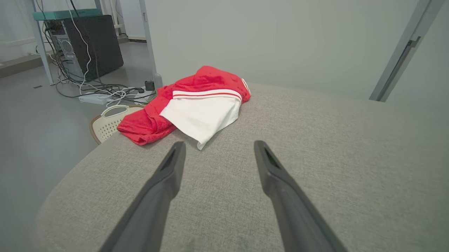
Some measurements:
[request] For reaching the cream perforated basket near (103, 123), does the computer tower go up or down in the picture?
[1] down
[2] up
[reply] [1] down
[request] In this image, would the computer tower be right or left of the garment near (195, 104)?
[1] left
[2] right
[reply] [1] left
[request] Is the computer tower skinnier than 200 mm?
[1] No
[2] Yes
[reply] [1] No
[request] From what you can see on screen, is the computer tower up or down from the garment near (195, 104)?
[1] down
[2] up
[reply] [2] up
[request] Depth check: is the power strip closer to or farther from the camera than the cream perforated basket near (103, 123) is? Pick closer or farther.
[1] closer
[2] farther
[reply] [2] farther
